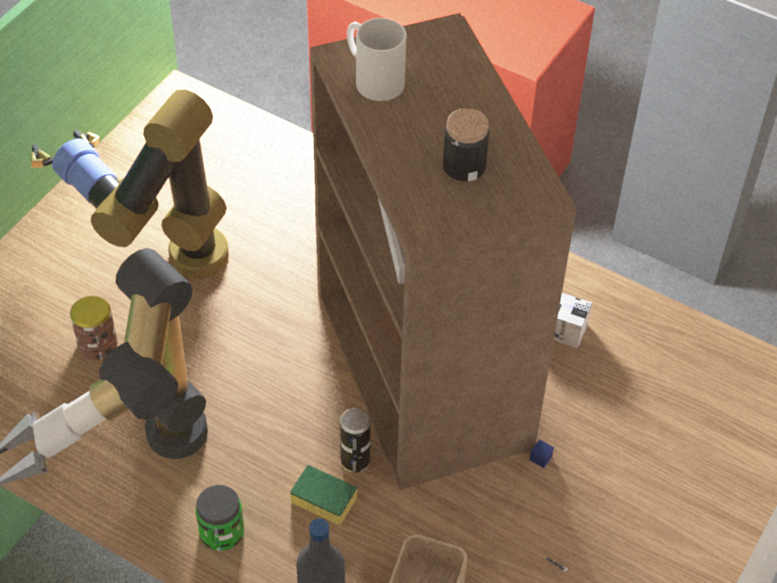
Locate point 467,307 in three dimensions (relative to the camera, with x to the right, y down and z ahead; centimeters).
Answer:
(12.1, 2.5, 228.7)

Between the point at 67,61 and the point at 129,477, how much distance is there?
839 mm

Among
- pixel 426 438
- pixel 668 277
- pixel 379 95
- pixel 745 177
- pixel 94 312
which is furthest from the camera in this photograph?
pixel 668 277

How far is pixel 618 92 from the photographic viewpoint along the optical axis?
458.7 cm

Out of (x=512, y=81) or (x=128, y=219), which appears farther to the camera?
(x=512, y=81)

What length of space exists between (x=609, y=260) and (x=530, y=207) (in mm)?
2014

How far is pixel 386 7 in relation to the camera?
3.920 meters

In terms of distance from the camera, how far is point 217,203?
285.9cm

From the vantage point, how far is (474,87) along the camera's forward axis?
2355 millimetres

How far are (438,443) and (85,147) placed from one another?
88.8 cm

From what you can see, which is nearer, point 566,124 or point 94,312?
point 94,312

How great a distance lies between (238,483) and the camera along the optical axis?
2.646 meters

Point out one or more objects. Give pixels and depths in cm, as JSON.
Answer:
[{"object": "sponge", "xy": [323, 494], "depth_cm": 259.4}, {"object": "can", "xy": [355, 439], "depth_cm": 257.5}]

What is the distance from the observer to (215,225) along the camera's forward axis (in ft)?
9.396

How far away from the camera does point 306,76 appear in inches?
181.46

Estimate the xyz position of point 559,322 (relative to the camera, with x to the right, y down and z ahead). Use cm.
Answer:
(31.9, 5.7, 280.4)

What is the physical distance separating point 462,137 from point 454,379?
1.486 feet

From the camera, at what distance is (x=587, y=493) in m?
2.645
